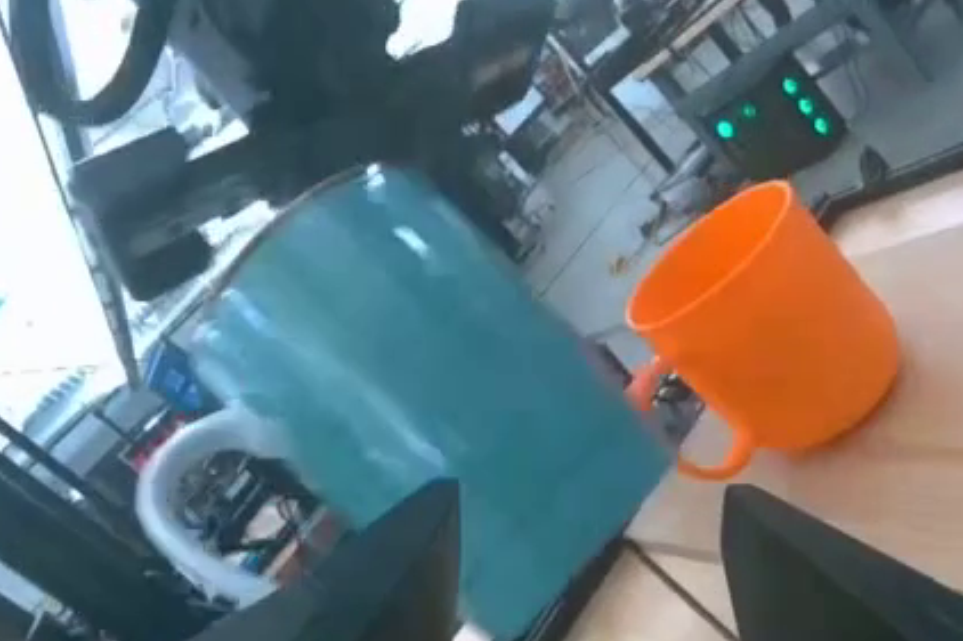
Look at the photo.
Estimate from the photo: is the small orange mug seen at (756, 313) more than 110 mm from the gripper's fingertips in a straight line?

yes

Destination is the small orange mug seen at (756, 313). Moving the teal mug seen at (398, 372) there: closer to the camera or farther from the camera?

farther

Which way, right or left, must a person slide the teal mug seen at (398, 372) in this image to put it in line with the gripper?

right

